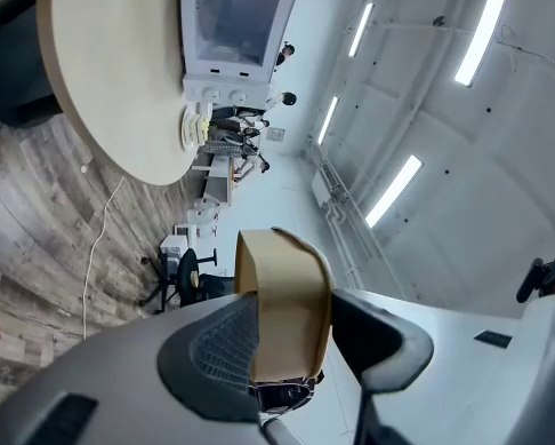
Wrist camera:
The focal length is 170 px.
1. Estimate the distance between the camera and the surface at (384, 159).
It's roughly 2.68 m from the lens.
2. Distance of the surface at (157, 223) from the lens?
Somewhere near 1.67 m.
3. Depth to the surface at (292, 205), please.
Approximately 4.15 m.
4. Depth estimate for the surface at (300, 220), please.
Approximately 3.92 m.
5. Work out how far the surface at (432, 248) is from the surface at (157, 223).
Looks like 3.68 m.
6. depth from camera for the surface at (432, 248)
Maybe 2.05 m.
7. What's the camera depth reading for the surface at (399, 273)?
2.66 m, roughly.
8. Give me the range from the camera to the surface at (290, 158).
Somewhere near 5.36 m.
